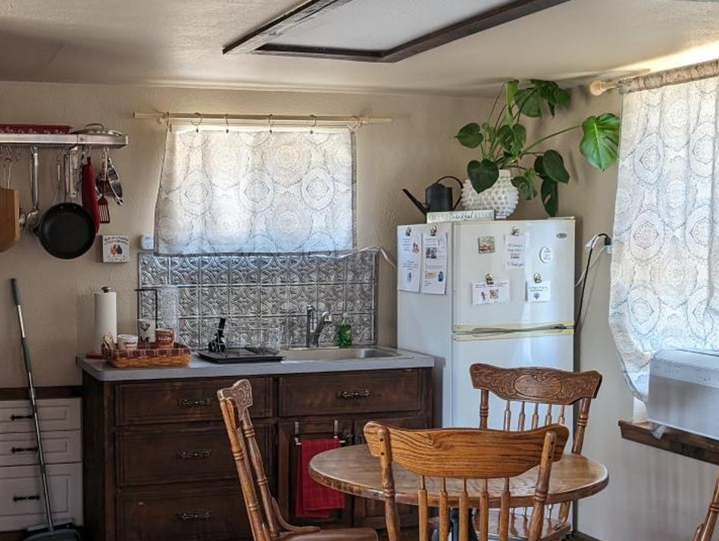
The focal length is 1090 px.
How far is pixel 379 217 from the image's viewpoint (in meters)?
5.56

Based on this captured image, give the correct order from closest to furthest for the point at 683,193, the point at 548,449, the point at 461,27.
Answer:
the point at 548,449
the point at 461,27
the point at 683,193

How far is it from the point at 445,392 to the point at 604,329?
744 mm

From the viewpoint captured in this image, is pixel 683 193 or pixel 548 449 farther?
pixel 683 193

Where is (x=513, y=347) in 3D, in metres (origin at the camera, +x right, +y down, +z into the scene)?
(0.67, 0.35, 4.93)

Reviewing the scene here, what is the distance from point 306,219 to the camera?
537cm

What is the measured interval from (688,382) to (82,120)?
284 cm

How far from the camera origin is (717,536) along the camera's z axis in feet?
14.4

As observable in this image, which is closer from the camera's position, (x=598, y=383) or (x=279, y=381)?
(x=598, y=383)

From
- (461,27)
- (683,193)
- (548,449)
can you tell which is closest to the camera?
(548,449)

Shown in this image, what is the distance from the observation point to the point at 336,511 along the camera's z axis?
4.81 metres

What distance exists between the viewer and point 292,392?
4.72 metres

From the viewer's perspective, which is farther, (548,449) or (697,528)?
(697,528)

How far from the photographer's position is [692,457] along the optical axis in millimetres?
4368

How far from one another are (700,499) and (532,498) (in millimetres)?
1731

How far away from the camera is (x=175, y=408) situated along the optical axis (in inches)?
178

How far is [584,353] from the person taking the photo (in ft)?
16.8

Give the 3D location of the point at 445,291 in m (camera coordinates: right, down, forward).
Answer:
(0.37, 0.10, 4.95)

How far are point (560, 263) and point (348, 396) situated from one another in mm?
1116

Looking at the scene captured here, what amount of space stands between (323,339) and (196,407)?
105 centimetres

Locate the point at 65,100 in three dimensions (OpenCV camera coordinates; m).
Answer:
(-1.34, -0.78, 4.93)

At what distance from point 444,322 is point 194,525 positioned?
4.73 feet

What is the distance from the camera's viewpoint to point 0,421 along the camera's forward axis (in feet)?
15.6
